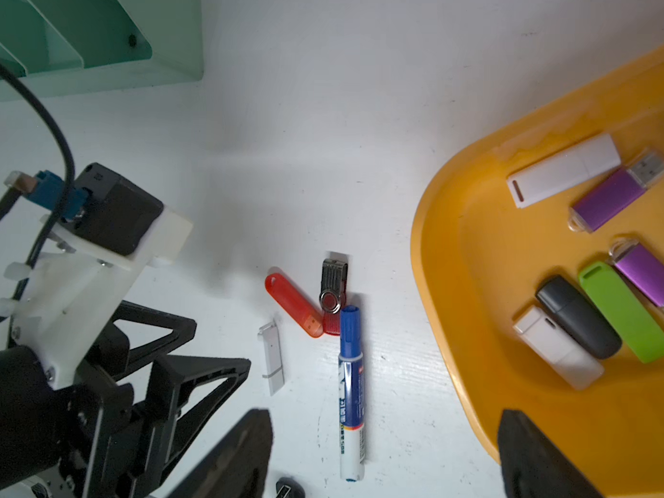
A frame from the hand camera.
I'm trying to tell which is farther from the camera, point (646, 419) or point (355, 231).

point (355, 231)

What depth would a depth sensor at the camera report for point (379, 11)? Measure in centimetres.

20.8

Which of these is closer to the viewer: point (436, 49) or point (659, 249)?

point (659, 249)

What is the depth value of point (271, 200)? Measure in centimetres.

27.4

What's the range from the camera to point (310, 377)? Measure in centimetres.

28.5

